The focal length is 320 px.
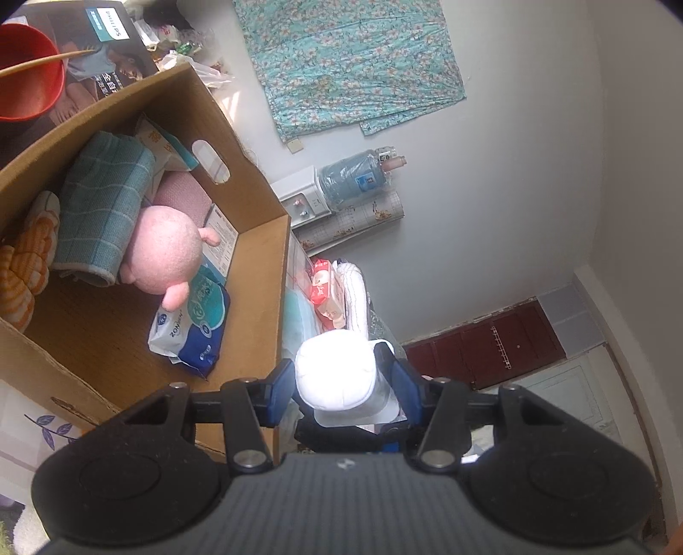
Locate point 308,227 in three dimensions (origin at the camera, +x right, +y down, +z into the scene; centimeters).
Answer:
(-24.5, -46.2, 216.9)

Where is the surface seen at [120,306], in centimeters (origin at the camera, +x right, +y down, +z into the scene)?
(-21.9, 1.2, 26.0)

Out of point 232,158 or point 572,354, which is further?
point 572,354

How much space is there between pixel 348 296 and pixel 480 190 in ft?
6.055

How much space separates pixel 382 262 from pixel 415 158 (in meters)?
0.930

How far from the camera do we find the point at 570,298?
9.945ft

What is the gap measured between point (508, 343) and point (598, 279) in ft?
4.396

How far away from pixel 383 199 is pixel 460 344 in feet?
6.319

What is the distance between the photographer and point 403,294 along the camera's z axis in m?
2.949

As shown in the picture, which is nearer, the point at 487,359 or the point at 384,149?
the point at 384,149

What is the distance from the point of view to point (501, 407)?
0.079 m

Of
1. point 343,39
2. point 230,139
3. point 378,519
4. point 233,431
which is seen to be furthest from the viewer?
point 343,39

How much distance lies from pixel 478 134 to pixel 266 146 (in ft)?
4.751

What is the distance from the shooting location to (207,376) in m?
0.340

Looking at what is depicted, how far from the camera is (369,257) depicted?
2.590 metres

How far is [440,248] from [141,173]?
101.65 inches

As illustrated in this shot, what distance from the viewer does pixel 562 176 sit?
212.6cm

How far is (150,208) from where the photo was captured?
0.250m

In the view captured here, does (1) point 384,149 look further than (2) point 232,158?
Yes

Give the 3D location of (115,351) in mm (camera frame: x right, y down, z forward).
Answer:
(-212, 53, 239)

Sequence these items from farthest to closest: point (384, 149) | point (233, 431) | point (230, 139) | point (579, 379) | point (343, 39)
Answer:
point (579, 379) > point (384, 149) > point (343, 39) > point (230, 139) > point (233, 431)

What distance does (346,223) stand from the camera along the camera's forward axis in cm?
216.5

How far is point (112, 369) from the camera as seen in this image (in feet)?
0.754
